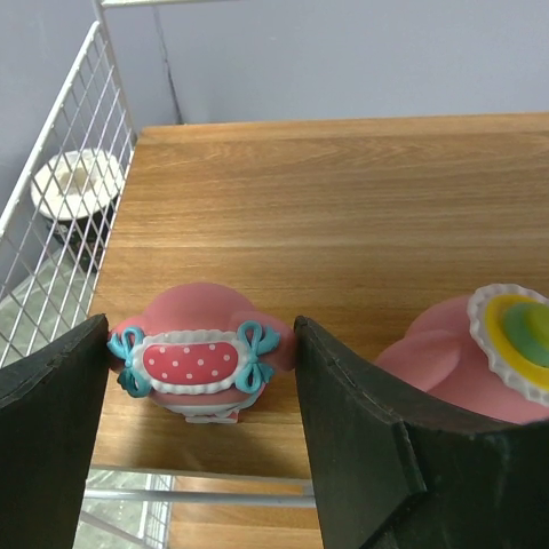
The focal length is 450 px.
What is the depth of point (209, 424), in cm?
16.0
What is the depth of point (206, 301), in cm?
12.6
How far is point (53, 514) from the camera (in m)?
0.099
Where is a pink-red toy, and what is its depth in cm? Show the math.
Pixel: (201, 353)
Endpoints: (153, 302), (251, 404)
Size in the image = sqrt((251 - 153)^2 + (404 - 302)^2) = 141 px
Real size: about 3.9 cm
Depth = focal length * real size / size in the image = 450 * 3.9 / 141 = 12.4 cm
